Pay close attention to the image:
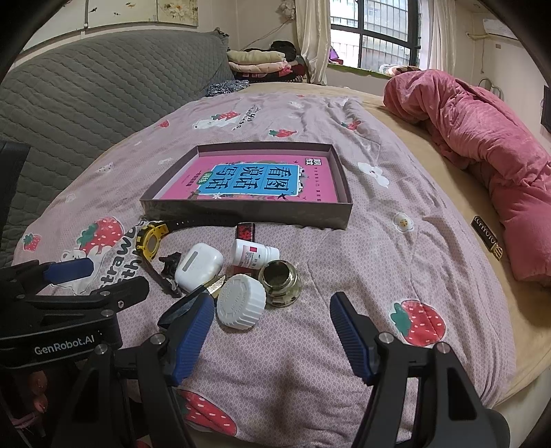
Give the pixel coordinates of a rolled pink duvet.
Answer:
[482, 145]

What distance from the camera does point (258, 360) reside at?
0.521 feet

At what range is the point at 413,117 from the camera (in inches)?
25.82

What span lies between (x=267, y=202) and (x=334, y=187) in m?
0.132

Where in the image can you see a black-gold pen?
(186, 305)

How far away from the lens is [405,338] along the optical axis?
0.529 feet

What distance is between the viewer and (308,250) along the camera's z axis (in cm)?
23.4

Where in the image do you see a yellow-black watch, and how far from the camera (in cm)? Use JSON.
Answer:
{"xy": [150, 241], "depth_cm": 23.8}

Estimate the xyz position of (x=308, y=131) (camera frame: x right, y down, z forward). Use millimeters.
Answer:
(91, -291, 501)

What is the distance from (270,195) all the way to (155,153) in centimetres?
37.9

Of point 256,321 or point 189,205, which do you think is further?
point 189,205

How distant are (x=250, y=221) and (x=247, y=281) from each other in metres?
0.106

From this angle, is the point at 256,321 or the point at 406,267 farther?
the point at 406,267

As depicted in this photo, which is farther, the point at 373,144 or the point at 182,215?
the point at 373,144

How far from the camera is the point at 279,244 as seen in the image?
244 millimetres

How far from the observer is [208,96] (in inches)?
44.35

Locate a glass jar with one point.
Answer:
(279, 281)

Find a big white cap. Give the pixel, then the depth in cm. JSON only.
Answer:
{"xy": [239, 302], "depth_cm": 17.8}

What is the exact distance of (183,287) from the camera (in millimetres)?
214

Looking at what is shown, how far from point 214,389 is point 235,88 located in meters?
1.572

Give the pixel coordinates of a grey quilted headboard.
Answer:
(86, 90)

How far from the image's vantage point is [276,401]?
13.6 centimetres

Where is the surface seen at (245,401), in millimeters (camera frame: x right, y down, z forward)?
(-24, 133, 137)
